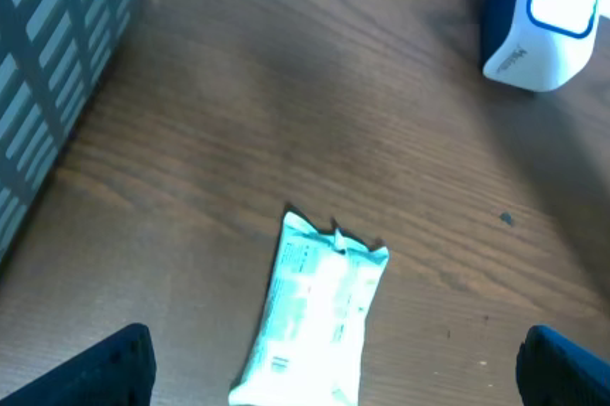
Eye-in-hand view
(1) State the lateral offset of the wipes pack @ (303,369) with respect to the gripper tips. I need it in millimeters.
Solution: Left by 19 mm
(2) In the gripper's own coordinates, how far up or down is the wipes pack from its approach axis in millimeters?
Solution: Down by 168 mm
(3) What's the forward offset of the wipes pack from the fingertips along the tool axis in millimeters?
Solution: 148 mm
